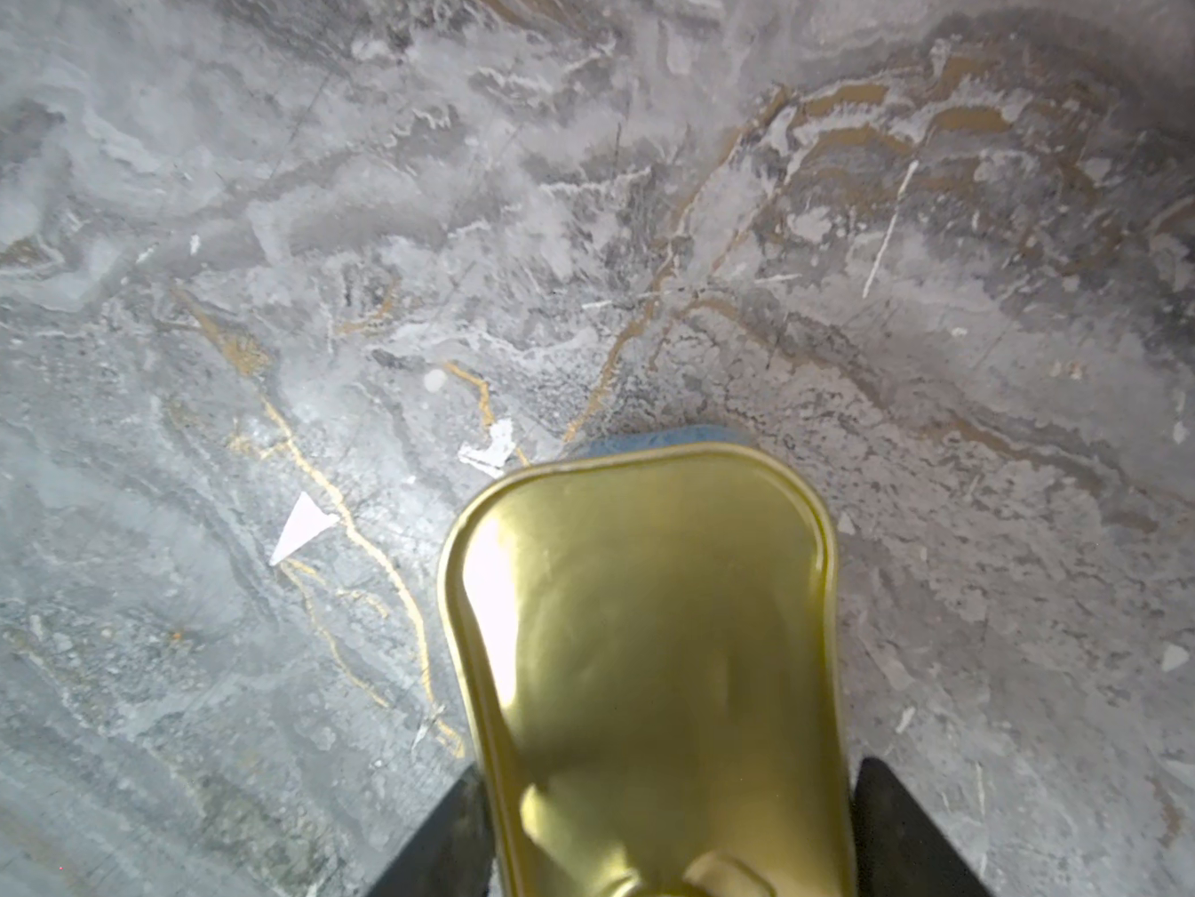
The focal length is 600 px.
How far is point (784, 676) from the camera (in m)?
0.084
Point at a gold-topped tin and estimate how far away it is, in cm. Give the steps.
Location: (655, 668)
Endpoints: (476, 747), (836, 714)
Span in pixels = sqrt((836 - 476)**2 + (747 - 714)**2) = 362 px
True span ~ 5.2 cm
Depth = focal length * true span / span in pixels = 600 * 5.2 / 362 = 8.6 cm
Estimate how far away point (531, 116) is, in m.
0.121
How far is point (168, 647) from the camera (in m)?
0.144
